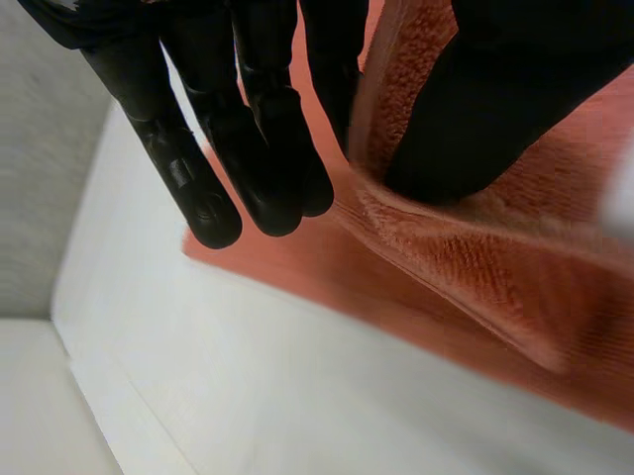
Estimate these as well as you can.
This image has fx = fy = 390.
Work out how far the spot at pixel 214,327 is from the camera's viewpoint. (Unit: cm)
30 centimetres
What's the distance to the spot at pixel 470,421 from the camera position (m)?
0.17 metres
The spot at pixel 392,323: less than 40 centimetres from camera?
yes
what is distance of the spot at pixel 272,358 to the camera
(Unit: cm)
26 centimetres
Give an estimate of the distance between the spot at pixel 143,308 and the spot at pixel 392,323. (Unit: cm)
29 centimetres
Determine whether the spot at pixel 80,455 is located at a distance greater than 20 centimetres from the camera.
yes
